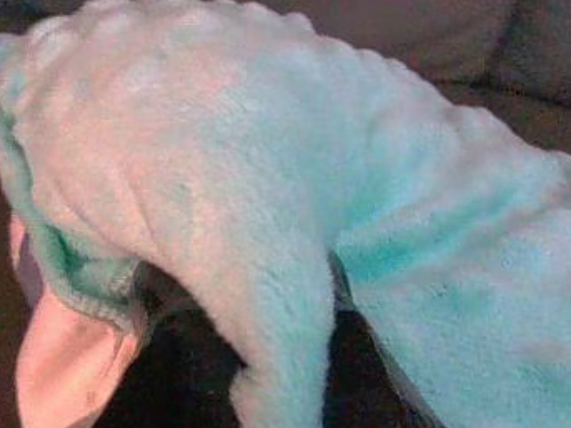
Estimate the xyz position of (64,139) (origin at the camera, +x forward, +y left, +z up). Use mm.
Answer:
(99, 33, 11)

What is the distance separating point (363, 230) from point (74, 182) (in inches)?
1.86

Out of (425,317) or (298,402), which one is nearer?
(298,402)

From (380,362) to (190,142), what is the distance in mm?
33

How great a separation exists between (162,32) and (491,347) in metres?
0.073

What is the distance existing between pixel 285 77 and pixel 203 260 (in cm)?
4.1

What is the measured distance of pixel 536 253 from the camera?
131 millimetres

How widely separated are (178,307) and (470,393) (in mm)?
50

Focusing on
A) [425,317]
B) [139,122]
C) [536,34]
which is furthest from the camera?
[536,34]

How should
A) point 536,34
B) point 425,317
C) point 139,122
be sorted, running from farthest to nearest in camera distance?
1. point 536,34
2. point 425,317
3. point 139,122

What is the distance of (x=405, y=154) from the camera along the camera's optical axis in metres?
0.131

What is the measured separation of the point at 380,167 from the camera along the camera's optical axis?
0.123 meters

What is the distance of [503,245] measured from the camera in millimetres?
129

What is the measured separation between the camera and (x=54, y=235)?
0.106 meters

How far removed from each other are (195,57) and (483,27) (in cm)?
49.4

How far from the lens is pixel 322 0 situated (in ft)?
1.508

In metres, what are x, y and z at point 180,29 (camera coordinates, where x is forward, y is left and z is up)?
(0.114, 0.018, 0.031)

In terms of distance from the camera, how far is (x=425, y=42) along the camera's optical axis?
52.5 centimetres

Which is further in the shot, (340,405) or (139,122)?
(139,122)

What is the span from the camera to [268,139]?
8.4cm

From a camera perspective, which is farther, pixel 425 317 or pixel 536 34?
pixel 536 34

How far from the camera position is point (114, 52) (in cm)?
11.2

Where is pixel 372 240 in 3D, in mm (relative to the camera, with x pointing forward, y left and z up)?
(113, -14, -5)
